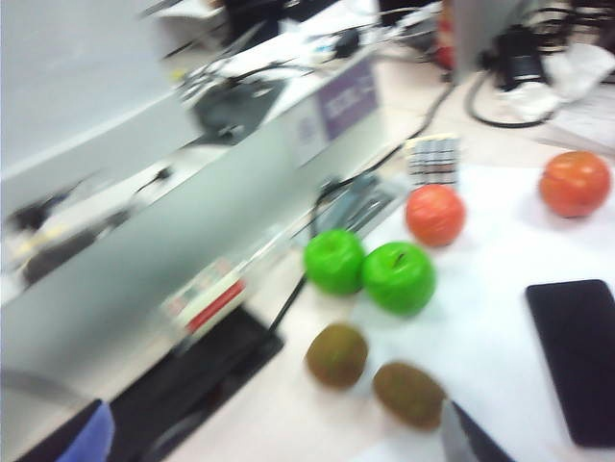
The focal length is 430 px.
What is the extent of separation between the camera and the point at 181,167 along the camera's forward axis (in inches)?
29.45

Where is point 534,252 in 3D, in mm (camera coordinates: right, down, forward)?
(257, 24, 515)

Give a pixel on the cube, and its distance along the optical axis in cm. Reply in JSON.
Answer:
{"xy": [430, 159], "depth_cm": 59.3}

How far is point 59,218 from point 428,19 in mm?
826

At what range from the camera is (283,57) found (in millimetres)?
1075

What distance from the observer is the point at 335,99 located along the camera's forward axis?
0.606 m

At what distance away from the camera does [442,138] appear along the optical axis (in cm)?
62.6

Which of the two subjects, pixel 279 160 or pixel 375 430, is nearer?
pixel 375 430

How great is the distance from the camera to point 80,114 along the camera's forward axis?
0.541m

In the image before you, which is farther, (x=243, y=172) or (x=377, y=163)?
(x=377, y=163)

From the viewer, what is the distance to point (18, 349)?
17.84 inches

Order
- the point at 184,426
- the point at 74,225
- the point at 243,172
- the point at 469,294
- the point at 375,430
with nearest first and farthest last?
the point at 375,430 < the point at 184,426 < the point at 469,294 < the point at 243,172 < the point at 74,225

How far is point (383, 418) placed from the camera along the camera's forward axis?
42.5cm

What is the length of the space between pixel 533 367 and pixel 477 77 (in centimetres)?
58.5

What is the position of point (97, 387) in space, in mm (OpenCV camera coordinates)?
(-265, 189, 533)

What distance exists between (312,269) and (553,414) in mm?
272

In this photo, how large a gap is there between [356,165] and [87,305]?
426mm

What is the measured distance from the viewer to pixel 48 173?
0.545 meters
